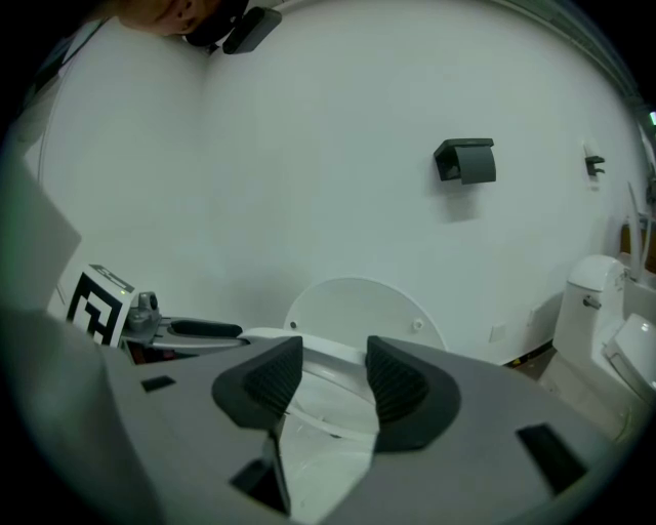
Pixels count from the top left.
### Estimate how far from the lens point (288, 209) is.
About 54.5cm from the camera.

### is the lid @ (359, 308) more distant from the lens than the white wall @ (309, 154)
no

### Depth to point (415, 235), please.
46.9cm or so.

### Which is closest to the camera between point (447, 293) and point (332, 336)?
Point (332, 336) is closest.

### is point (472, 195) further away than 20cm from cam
yes

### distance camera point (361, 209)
The depth is 49.1cm.

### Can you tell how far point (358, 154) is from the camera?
Around 44.8cm.

